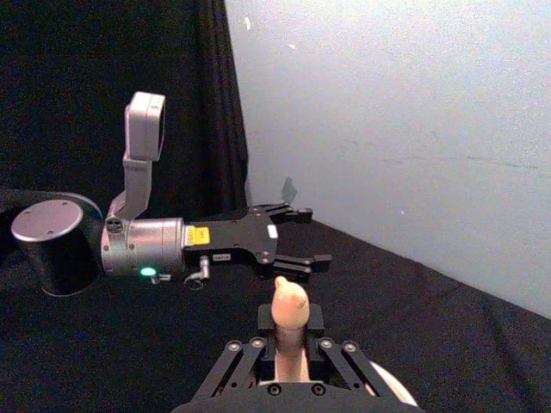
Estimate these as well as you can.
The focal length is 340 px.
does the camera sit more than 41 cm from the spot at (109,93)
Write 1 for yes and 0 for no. 1
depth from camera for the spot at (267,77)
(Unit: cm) Its depth is about 80.8 cm.
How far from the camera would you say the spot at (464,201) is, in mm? 464 mm from the camera.
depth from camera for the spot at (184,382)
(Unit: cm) Depth: 34.3 cm.
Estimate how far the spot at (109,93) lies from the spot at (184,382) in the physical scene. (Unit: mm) About 717 mm, straight-line.
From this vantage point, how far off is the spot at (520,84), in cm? Maybe 37.9 cm.
